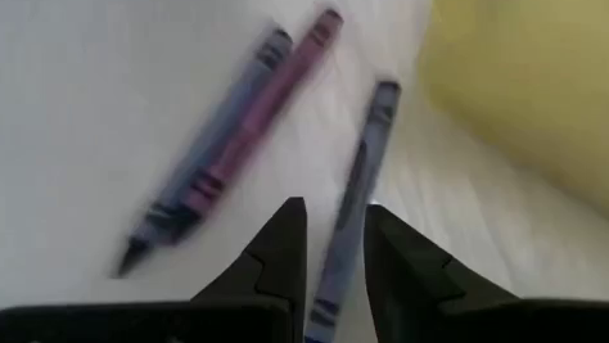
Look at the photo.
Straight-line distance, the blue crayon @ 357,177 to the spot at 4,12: 0.16 metres.
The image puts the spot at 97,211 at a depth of 0.15 metres.
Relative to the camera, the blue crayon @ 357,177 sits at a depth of 0.15 metres.
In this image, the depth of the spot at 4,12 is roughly 0.17 metres.
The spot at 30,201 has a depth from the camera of 0.15 metres.
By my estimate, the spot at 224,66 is 0.16 metres from the camera.
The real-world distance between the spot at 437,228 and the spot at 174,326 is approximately 0.13 metres.
